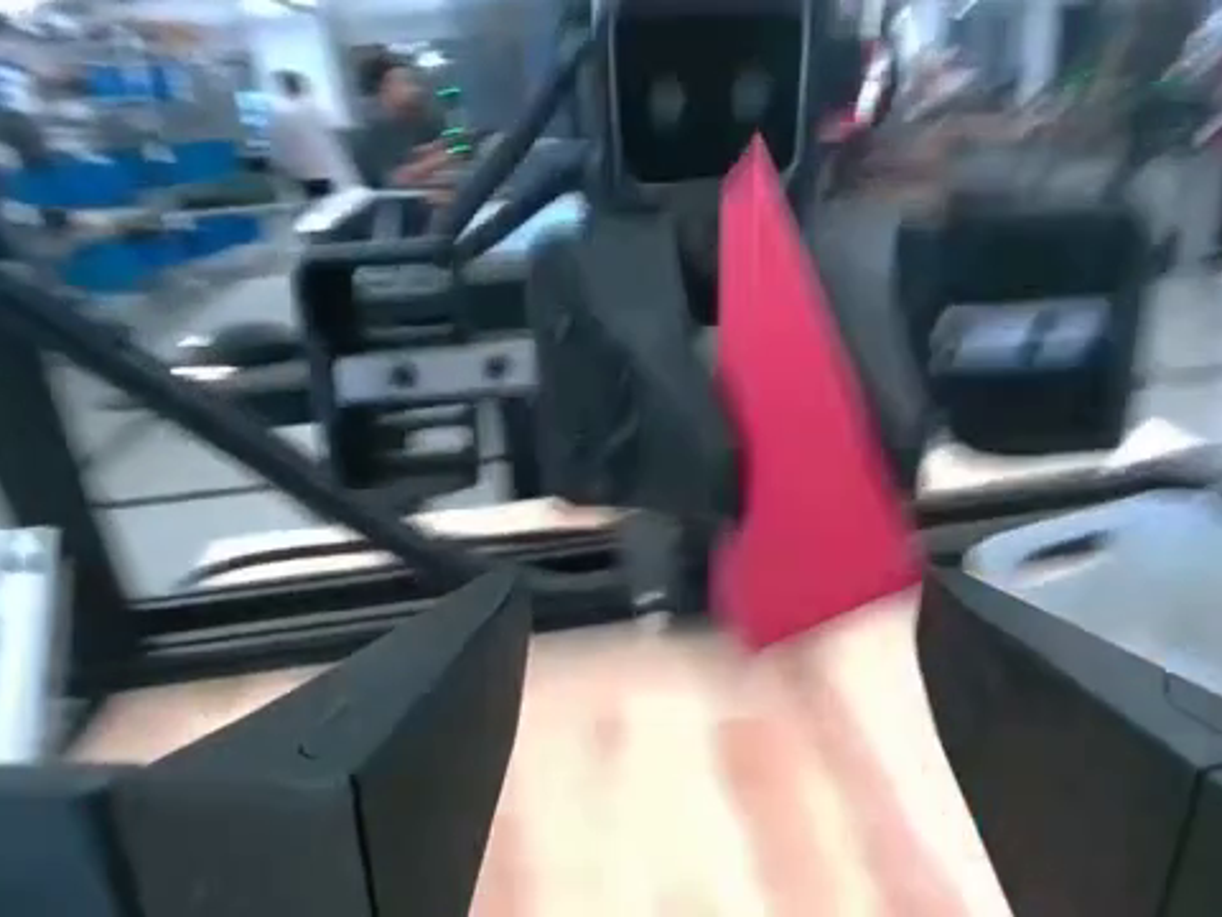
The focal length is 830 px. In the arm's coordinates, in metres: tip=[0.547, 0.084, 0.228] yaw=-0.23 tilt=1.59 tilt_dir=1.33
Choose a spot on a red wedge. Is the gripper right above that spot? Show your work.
Red wedge: at (803, 436)
Spot straight below the gripper: (727, 603)
Error right in the picture ≈ 0.012 m
Error up in the picture ≈ 0.006 m
Picture right, in the arm's axes = (cos(yaw), sin(yaw)) = (cos(-0.23), sin(-0.23)) = (0.974, -0.228)
Picture up, in the arm's axes = (-sin(yaw), cos(yaw)) = (0.228, 0.974)
Move = error right * picture right + error up * picture up = 0.012 * (0.974, -0.228) + 0.006 * (0.228, 0.974) = (0.013, 0.003) m
New position = tip + move = (0.547, 0.084) + (0.013, 0.003) = (0.560, 0.087) m
Distance to move = sqrt(0.013^2 + 0.003^2) = 0.013 m
Lined up (within 0.02 m)? 0.013 < 0.02, so yes
